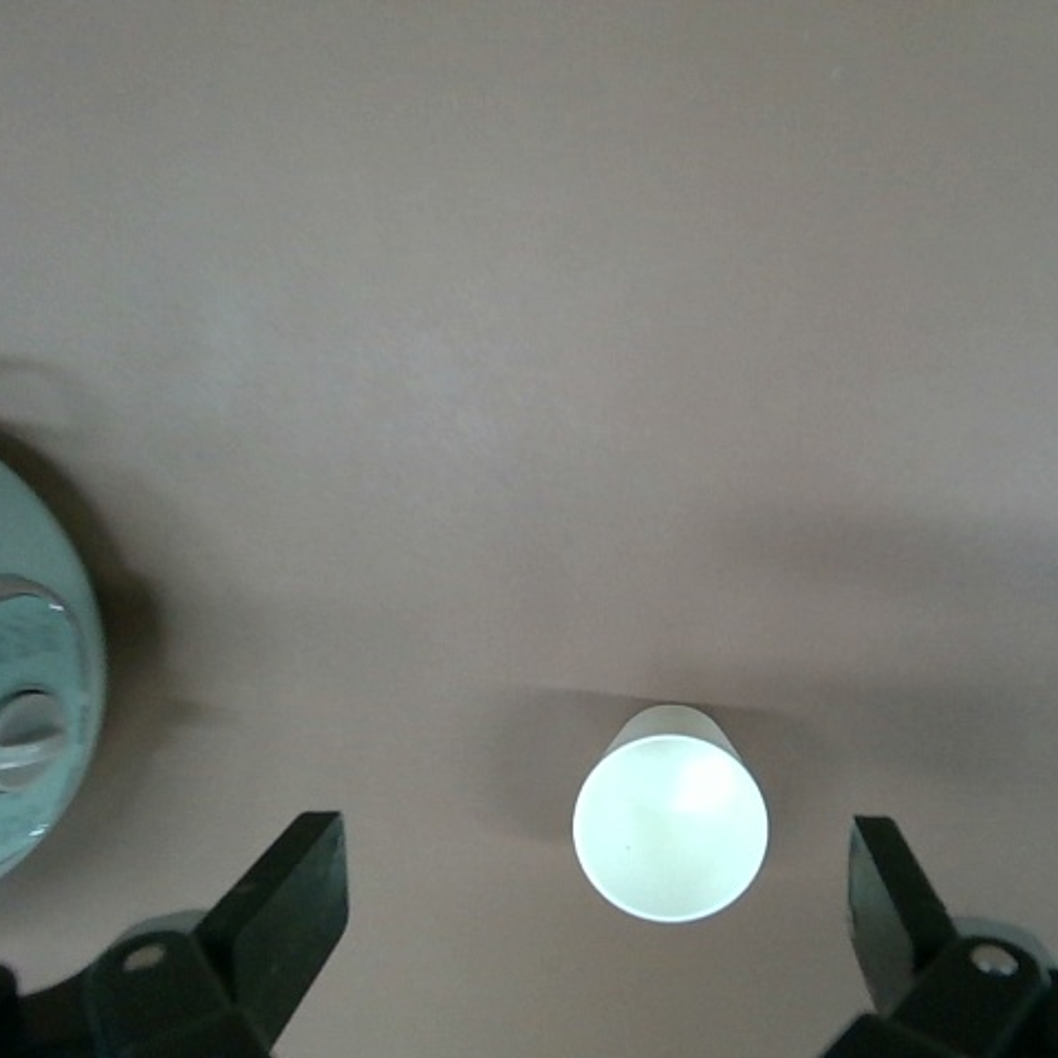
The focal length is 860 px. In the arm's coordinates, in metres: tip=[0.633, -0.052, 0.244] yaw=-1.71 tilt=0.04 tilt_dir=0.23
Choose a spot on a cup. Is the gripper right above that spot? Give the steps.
Cup: at (671, 812)
Spot straight below the gripper: (638, 642)
Error right in the picture: about 0.015 m
Error up in the picture: about -0.058 m
Picture right, in the arm's axes = (cos(yaw), sin(yaw)) = (cos(-1.71), sin(-1.71)) = (-0.139, -0.990)
Picture up, in the arm's axes = (-sin(yaw), cos(yaw)) = (0.990, -0.139)
Move = error right * picture right + error up * picture up = 0.015 * (-0.139, -0.990) + (-0.058) * (0.990, -0.139) = (-0.060, -0.007) m
New position = tip + move = (0.633, -0.052) + (-0.060, -0.007) = (0.573, -0.059) m
Length of the move = sqrt((-0.060)^2 + (-0.007)^2) = 0.060 m
Lined up (within 0.02 m)? 0.060 >= 0.02, so no
